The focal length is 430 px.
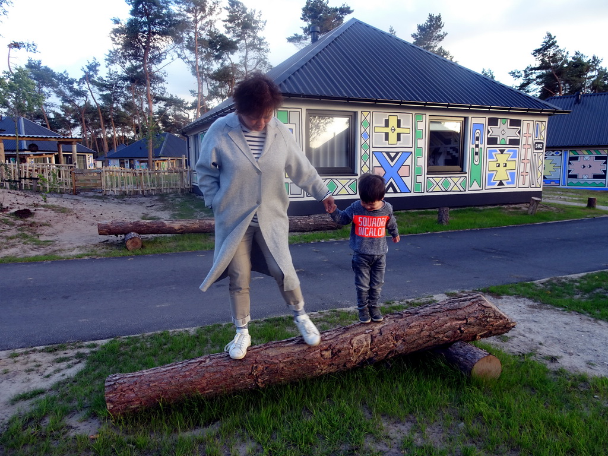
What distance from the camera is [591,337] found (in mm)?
4547

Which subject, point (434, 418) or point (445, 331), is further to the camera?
point (445, 331)

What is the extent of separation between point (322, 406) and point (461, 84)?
15.0m

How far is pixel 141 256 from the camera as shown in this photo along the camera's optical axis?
877 cm

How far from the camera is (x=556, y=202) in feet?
60.1

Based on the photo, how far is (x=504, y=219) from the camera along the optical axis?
13383mm

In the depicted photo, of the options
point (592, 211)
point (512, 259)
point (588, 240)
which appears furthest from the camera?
point (592, 211)

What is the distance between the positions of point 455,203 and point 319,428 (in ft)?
44.9

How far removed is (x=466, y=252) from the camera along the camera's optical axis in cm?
912

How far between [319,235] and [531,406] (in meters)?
7.91

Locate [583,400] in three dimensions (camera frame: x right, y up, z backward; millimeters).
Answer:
(2144, -1321, -3305)

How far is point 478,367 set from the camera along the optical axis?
351cm

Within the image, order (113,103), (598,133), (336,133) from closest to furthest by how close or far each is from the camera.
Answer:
(336,133)
(598,133)
(113,103)

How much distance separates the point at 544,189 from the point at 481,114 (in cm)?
1412

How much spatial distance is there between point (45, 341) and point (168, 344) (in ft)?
4.51

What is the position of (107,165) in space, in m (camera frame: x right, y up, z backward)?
(-24.02, 7.65, -52.66)

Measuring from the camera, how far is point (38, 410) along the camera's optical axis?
316cm

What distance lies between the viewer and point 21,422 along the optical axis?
9.80 feet

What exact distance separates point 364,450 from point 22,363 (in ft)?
10.6

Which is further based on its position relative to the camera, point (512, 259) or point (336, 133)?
point (336, 133)

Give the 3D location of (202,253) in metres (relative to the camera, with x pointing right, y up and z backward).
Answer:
(-2.13, -0.53, -9.06)

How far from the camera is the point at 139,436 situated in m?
2.85

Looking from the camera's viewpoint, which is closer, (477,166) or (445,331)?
(445,331)
